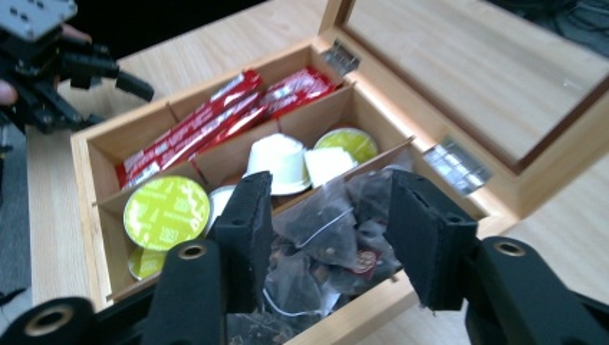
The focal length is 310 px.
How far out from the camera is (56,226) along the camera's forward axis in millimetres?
289

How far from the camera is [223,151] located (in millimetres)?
230

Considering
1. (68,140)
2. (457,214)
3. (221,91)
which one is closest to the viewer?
(457,214)

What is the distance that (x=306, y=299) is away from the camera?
0.592 ft

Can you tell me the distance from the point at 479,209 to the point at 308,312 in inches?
4.55

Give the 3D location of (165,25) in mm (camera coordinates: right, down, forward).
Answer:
(-538, -573, 1209)

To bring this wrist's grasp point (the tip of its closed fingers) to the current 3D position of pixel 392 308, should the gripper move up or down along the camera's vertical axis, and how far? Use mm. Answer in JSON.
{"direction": "down", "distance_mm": 66}

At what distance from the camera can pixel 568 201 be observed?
0.253 m

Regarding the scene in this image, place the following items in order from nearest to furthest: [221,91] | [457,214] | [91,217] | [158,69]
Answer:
[457,214], [91,217], [221,91], [158,69]

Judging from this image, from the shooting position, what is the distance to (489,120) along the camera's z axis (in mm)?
190

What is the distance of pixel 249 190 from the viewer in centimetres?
9.3

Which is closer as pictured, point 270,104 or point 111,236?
point 111,236

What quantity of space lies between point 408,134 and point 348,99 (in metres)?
0.064

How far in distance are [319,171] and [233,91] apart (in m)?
0.106

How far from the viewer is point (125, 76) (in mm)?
350

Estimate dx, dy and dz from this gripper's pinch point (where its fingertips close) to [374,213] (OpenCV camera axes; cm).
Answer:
(3.5, 1.9, 8.4)

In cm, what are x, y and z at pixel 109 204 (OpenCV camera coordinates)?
(-13.1, 2.2, 21.0)

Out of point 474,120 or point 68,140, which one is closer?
point 474,120

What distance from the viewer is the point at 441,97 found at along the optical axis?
210 millimetres

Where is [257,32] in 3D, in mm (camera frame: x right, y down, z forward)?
(-65, -196, 437)

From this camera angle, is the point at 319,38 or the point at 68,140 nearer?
the point at 319,38

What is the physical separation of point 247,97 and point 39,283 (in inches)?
9.17

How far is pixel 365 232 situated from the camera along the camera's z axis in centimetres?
19.9

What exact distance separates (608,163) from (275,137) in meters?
0.288

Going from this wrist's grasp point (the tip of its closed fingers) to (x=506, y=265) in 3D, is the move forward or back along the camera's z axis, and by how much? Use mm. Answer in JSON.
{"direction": "back", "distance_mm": 51}

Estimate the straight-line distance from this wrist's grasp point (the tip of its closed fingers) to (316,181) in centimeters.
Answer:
9.8

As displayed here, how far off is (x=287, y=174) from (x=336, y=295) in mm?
84
